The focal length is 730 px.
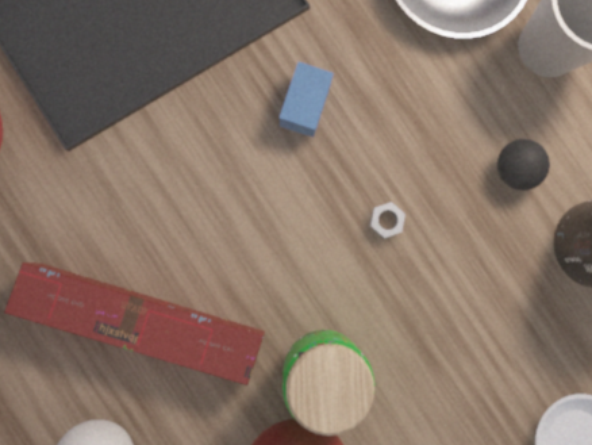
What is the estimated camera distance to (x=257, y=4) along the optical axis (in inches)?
24.01

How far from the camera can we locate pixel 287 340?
595mm

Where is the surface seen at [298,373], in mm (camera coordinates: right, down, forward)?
(2, 100, 487)

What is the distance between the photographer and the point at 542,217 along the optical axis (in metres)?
0.60

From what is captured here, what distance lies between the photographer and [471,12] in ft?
2.00

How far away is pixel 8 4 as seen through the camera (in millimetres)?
607

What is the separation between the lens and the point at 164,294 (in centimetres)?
59.7

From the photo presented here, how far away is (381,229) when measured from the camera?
0.59 meters

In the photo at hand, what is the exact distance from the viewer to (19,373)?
1.941ft

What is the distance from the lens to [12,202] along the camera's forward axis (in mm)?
600
